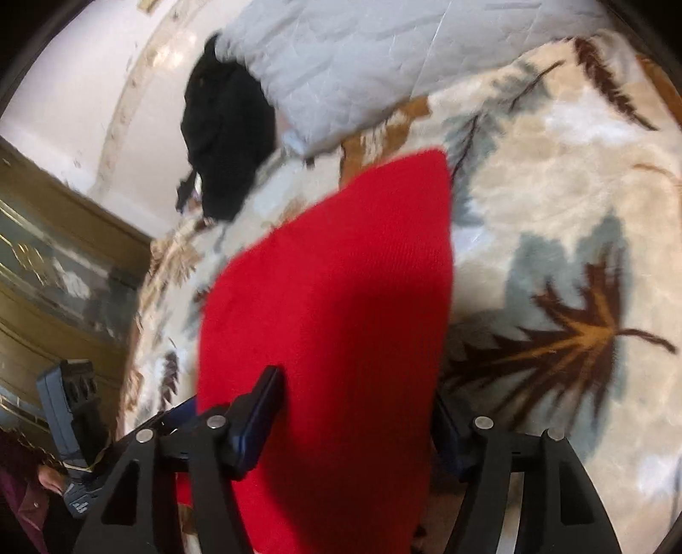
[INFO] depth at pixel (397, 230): 11.2 centimetres
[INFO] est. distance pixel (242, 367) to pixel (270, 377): 5.1 centimetres
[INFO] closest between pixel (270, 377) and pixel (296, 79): pixel (270, 377)
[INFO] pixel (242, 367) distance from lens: 14.2 centimetres
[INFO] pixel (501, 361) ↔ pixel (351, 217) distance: 10.6 centimetres
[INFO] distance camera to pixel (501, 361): 10.9 centimetres
